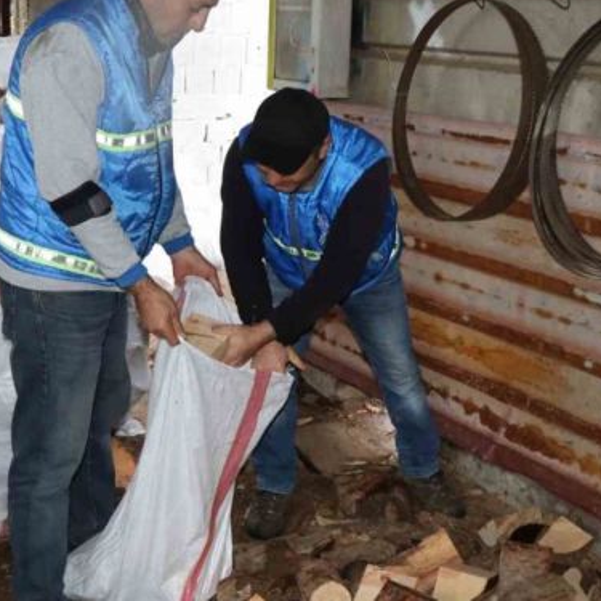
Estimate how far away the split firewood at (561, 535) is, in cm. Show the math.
Edge pixels: (549, 524), (585, 548)
Actual size ≈ 13.4 cm
Apparent size = √((585 − 549)² + (548 − 524)²) = 43 px
Focal length ≈ 950 px
Depth = focal length × actual size ÷ apparent size = 950 × 13.4 ÷ 43 = 296.0 cm
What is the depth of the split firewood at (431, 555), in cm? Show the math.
Edge pixels: (402, 568), (454, 542)
Actual size ≈ 17.4 cm
Apparent size = √((454 − 402)² + (568 − 542)²) = 58 px
Depth = focal length × actual size ÷ apparent size = 950 × 17.4 ÷ 58 = 285.0 cm
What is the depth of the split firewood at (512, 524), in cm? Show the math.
Edge pixels: (479, 538), (542, 511)
Actual size ≈ 22.3 cm
Apparent size = √((542 − 479)² + (538 − 511)²) = 69 px
Depth = focal length × actual size ÷ apparent size = 950 × 22.3 ÷ 69 = 307.0 cm
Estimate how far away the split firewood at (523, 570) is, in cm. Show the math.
Edge pixels: (496, 568), (549, 568)
Actual size ≈ 14.9 cm
Apparent size = 549 − 496 = 53 px
Depth = focal length × actual size ÷ apparent size = 950 × 14.9 ÷ 53 = 267.1 cm
